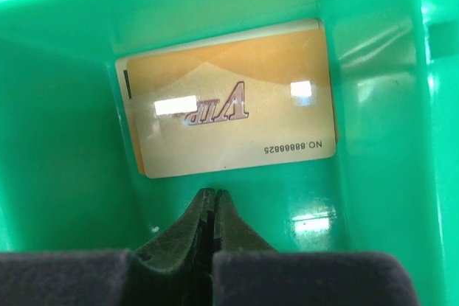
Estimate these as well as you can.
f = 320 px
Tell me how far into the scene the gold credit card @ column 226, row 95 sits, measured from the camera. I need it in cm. about 13.8 cm
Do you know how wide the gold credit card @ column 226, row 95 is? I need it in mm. about 57 mm
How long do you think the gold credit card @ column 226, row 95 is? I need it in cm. about 8.9 cm
